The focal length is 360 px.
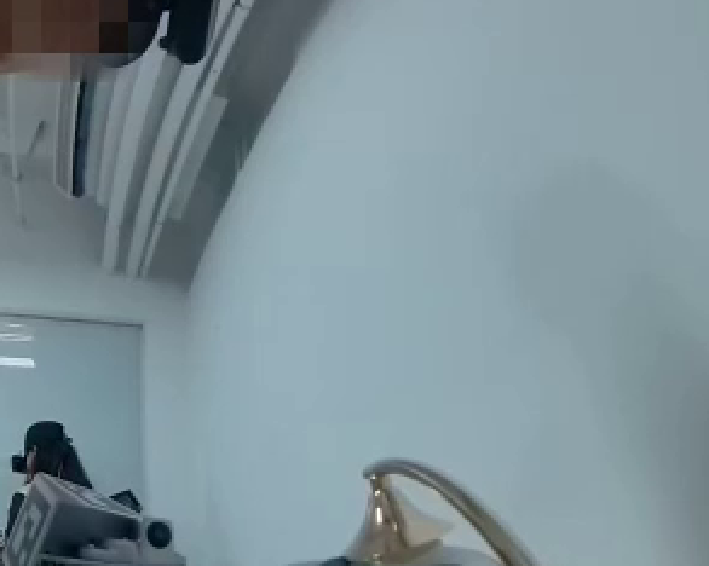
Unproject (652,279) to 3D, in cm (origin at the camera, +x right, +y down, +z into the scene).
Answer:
(34.7, -2.2, 37.0)

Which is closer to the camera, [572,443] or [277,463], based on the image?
[572,443]

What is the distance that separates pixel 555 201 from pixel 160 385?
2.486m

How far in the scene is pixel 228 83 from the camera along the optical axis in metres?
1.982

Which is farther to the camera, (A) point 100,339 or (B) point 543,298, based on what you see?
(A) point 100,339

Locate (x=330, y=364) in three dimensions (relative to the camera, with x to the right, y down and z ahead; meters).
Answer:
(-0.061, 0.200, 0.895)

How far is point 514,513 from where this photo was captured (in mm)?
416

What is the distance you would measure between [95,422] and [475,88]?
2557 millimetres

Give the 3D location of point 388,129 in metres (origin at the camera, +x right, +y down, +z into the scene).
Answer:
(0.081, -0.376, 0.898)

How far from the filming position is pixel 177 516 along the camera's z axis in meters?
1.753

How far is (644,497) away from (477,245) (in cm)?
43.6

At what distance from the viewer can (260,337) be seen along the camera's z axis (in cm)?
132.8

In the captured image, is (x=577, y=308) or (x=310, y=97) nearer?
(x=577, y=308)

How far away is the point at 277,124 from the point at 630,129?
1497 millimetres

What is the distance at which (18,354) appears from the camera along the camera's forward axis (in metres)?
1.905

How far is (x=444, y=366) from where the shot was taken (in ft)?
1.965

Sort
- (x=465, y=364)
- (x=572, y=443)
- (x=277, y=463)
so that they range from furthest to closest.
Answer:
(x=277, y=463), (x=465, y=364), (x=572, y=443)

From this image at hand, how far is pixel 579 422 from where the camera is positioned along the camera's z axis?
39.2 centimetres

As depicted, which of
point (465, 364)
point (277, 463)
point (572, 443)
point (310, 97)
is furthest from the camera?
point (310, 97)

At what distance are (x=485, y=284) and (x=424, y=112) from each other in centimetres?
43.8

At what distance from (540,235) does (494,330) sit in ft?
0.506

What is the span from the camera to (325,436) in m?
0.846

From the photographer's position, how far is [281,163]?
1483 mm
